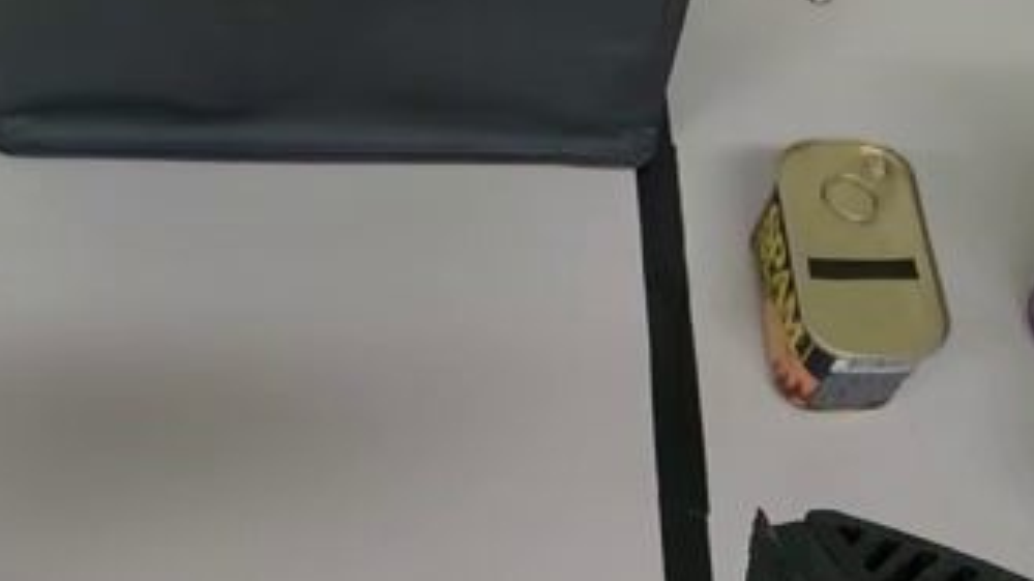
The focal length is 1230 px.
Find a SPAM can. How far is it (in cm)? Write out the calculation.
Location: (852, 284)
Endpoints: (819, 140), (872, 405)
Span in pixels = √((872 - 819)² + (405 - 140)²) = 270 px
True span ≈ 10.9 cm
Depth = focal length · true span / span in pixels = 1230 · 10.9 / 270 = 49.7 cm
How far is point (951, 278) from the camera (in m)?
0.519
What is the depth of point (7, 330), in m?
0.501
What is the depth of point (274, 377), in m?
0.493
